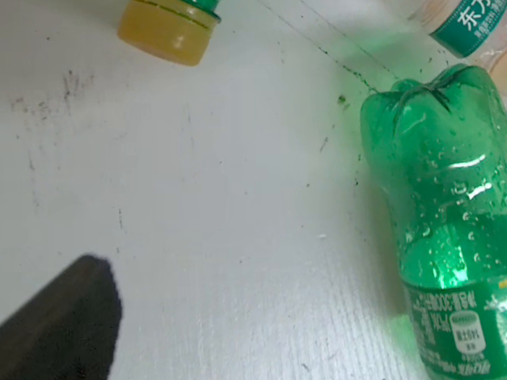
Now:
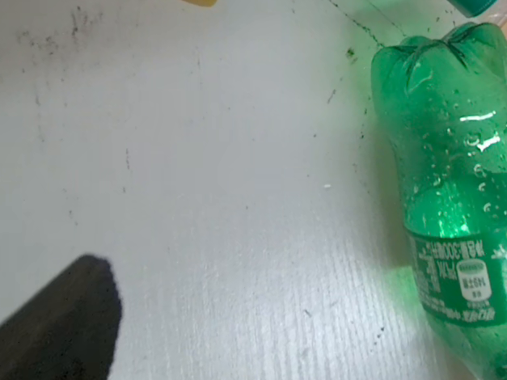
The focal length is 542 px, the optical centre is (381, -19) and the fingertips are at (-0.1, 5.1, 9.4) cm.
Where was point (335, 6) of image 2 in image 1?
[325, 53]
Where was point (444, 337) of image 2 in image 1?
out of view
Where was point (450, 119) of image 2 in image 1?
[437, 167]
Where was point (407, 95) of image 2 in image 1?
[394, 144]
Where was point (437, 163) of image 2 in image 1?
[426, 212]
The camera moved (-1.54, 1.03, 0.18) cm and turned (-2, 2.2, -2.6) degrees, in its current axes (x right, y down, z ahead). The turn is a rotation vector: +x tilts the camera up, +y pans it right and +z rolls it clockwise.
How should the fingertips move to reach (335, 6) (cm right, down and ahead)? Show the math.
Same point in image 1: (325, 53)
Lens distortion: small
Without the rotation = (325, 53) rotated by (2, -2.2, 2.6) degrees = (301, 31)
Parallax in x = 301 - 335 = -34 px
Pixels from centre = 301 - 381 = -80 px
Depth = (focal length * move right - pixels from centre * move ahead) / parallax = (542 * (-1.54) - (-80) * 0.18) / (-34) = (-834.68 - (-14.4)) / (-34) = -820.28 / (-34) = 24.1 cm
Right of the camera = (x - centre x) * depth / focal length = (335 - 381) * 24.1 / 542 = -2.0 cm
Down from the camera = (y - centre y) * depth / focal length = (6 - (-19)) * 24.1 / 542 = 1.1 cm
From the fingertips = (right, down, depth) - fingertips = (-2.0, 1.1, 24.1) - (-0.1, 5.1, 9.4) = (-1.9, -4.0, 14.7) cm
Is that point where the fingertips would close? no
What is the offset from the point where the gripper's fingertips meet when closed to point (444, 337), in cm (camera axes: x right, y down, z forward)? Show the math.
Same point in image 1: out of view, so can't triangulate
Estimated depth: about 21.2 cm
Right of the camera: about 2.5 cm
Down from the camera: about 13.0 cm
From the fingertips = (right, down, depth) - fingertips = (2.5, 13.0, 21.2) - (-0.1, 5.1, 9.4) = (2.6, 7.9, 11.8) cm
Is that point where the fingertips would close? no
